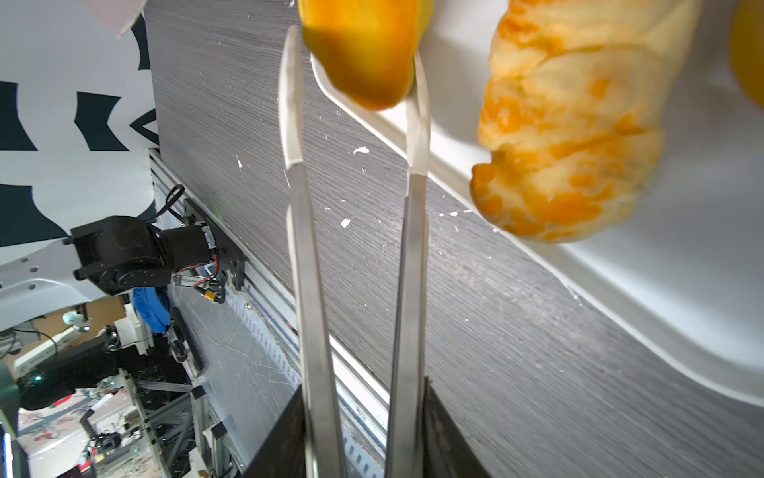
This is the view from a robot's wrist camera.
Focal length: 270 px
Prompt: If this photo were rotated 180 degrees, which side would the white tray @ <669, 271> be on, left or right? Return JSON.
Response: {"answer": "left"}

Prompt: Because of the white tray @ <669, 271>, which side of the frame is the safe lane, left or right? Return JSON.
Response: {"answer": "left"}

